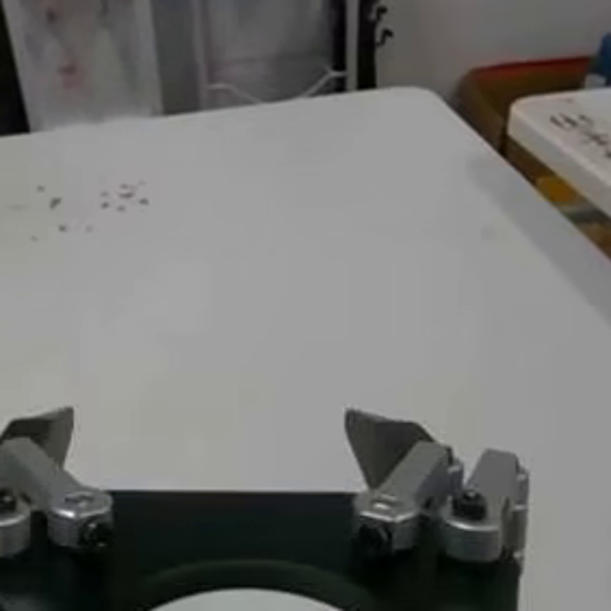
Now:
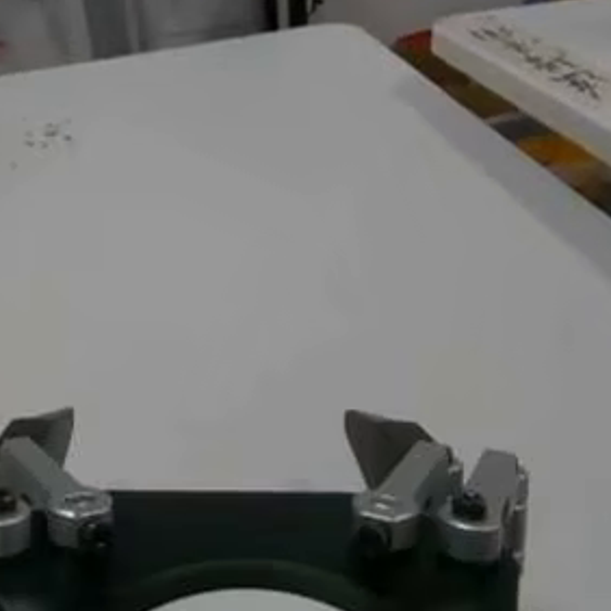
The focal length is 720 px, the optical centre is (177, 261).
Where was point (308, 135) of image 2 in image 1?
[379, 214]
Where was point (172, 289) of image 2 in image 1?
[242, 378]
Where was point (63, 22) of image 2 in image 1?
[134, 51]
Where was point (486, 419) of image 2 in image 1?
[551, 551]
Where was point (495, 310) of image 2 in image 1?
[564, 430]
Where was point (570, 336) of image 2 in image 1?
out of view
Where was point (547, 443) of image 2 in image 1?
out of view
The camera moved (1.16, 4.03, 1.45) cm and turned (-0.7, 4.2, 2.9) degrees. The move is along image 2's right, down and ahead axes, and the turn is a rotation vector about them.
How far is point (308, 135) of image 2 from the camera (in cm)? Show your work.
In image 1: (379, 214)
Lens distortion: small
Without the rotation = (379, 214) rotated by (0.7, -4.2, -2.9) degrees = (321, 197)
Disparity in y = 197 - 135 = 62 px
Pixels from centre = 197 - 261 = -64 px
Depth = (focal length × move down - pixels from centre × move ahead) / disparity = (720 × 4.03 - (-64) × 1.45) / 62 = (2901.6 - (-92.8)) / 62 = 2994.4 / 62 = 48.3 cm
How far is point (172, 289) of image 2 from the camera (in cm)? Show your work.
In image 1: (242, 378)
Lens distortion: small
Without the rotation = (242, 378) rotated by (0.7, -4.2, -2.9) degrees = (195, 366)
Disparity in y = 366 - 289 = 77 px
Pixels from centre = 366 - 261 = 105 px
Depth = (focal length × move down - pixels from centre × move ahead) / disparity = (720 × 4.03 - 105 × 1.45) / 77 = (2901.6 - 152.25) / 77 = 2749.35 / 77 = 35.7 cm
